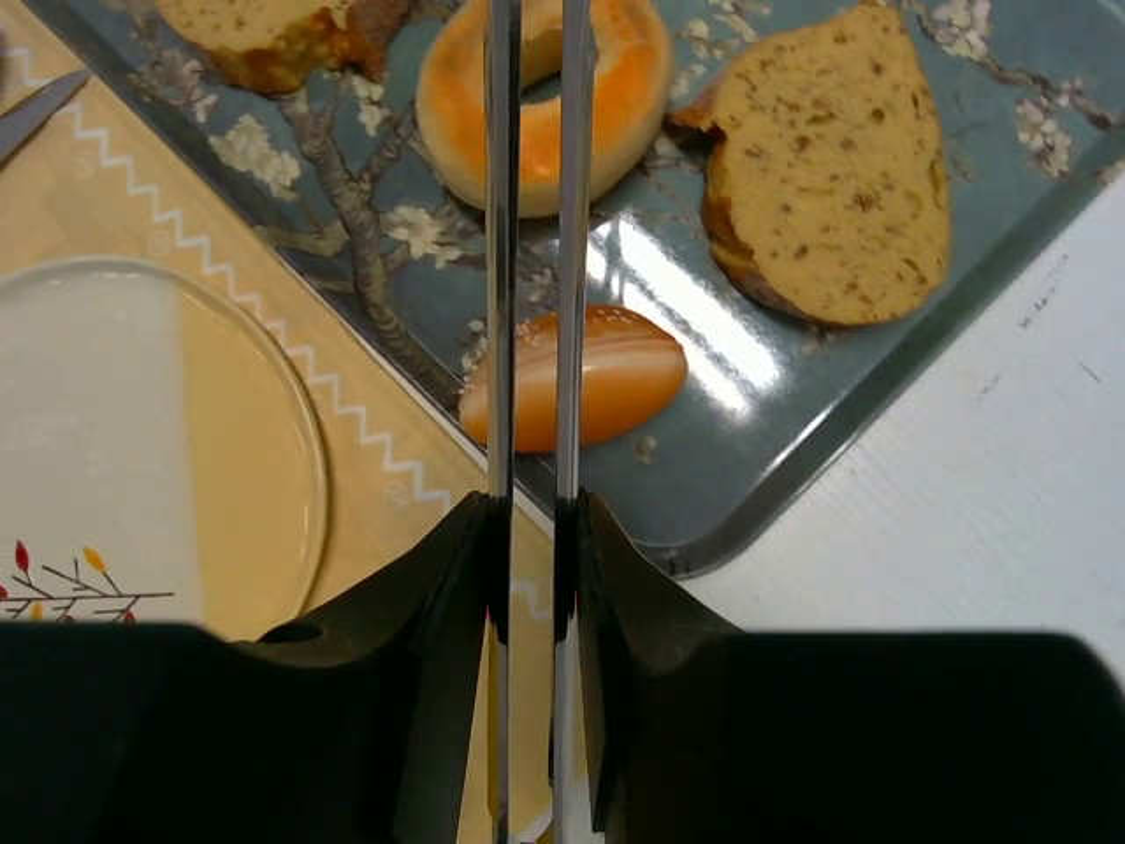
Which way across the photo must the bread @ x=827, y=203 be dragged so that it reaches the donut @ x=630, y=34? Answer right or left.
Left.
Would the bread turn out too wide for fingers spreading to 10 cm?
No.
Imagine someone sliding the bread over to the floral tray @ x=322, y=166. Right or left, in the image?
Left.
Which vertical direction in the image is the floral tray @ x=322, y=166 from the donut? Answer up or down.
Down.
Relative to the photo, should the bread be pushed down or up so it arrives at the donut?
Up.
